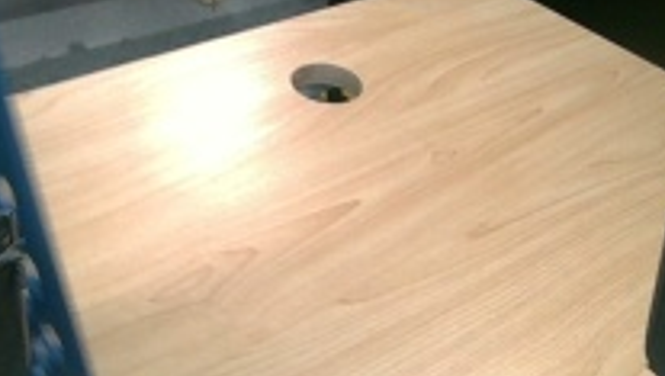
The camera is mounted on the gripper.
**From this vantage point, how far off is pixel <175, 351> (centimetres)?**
The camera is 30.4 centimetres from pixel <175, 351>.

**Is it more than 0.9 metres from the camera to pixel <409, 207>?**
no

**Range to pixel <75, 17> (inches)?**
66.6 inches.

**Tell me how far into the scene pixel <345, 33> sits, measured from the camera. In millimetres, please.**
It's roughly 543 millimetres from the lens.

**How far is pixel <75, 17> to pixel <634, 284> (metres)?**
I'd say 1.605 metres.

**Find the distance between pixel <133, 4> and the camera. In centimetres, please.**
Its depth is about 177.7 centimetres.

